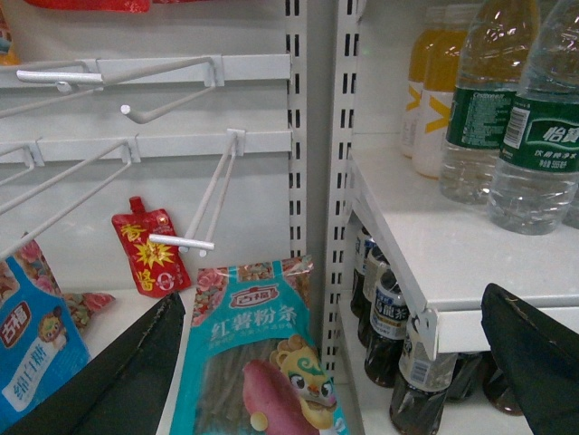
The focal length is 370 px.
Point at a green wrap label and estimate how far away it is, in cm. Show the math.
Position in the image: (541, 135)
Edge pixels: (538, 169), (546, 102)
Size in the image = sqrt((546 - 538)^2 + (169 - 102)^2) = 67 px
Actual size ≈ 5.3 cm
Depth = focal length * actual size / size in the image = 370 * 5.3 / 67 = 29.3 cm
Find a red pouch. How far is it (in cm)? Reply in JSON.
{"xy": [157, 267], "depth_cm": 59.2}
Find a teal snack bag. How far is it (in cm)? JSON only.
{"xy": [254, 380], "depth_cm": 41.8}
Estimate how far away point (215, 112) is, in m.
0.501
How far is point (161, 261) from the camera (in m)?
0.591
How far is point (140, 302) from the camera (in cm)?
60.6
